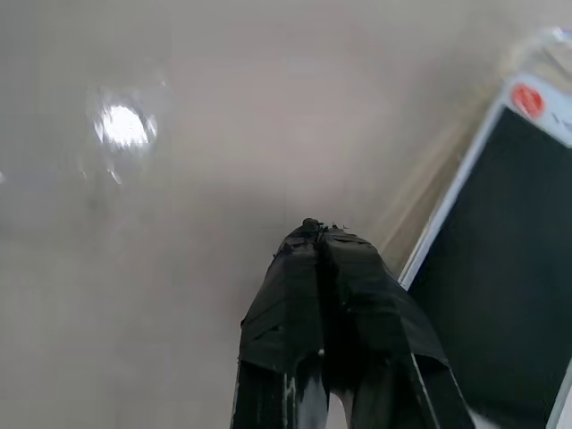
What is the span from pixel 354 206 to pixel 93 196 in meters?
0.075

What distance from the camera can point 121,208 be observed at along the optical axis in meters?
0.096

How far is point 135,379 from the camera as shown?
0.295 ft

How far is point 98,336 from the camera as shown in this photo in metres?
0.090

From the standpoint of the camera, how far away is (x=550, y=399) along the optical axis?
4.32 inches

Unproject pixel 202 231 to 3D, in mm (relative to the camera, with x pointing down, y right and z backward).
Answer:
(5, -22, -98)

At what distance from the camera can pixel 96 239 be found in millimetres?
94

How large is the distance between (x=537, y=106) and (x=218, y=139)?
0.369 feet

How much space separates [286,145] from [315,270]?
48mm

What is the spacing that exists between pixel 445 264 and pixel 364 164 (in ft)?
0.132

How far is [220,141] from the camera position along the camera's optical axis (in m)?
0.102

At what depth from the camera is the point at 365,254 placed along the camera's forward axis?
7.3cm

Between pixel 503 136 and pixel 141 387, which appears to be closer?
pixel 141 387

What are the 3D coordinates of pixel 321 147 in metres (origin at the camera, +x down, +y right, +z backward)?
(-0.021, 0.012, -0.108)

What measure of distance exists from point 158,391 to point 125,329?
1.8 centimetres

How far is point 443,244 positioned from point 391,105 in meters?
0.048

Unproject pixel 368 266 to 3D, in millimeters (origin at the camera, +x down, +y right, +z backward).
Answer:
(10, 17, -69)

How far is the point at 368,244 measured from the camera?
82 millimetres

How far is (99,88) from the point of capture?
0.096 metres

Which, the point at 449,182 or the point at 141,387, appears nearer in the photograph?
the point at 141,387
